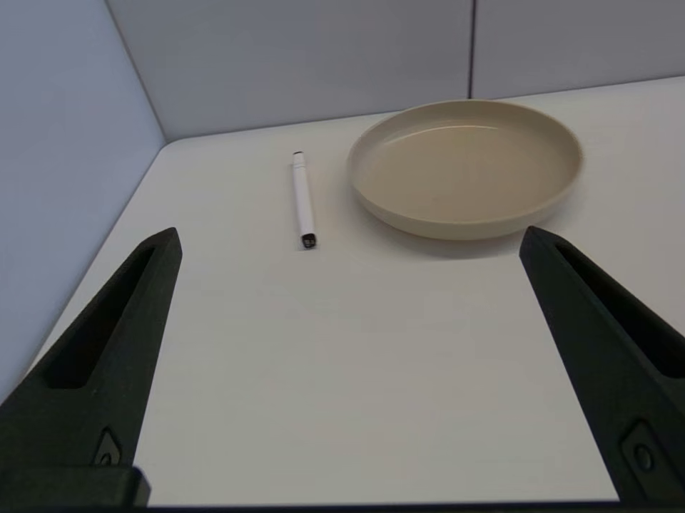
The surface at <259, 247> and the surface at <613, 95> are 0.447 m apart.
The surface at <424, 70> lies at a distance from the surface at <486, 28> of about 0.080 m.
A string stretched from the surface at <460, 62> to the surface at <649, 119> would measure 0.211 m.
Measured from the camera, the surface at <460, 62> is 0.553 m away.
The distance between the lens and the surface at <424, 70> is 0.561 m.
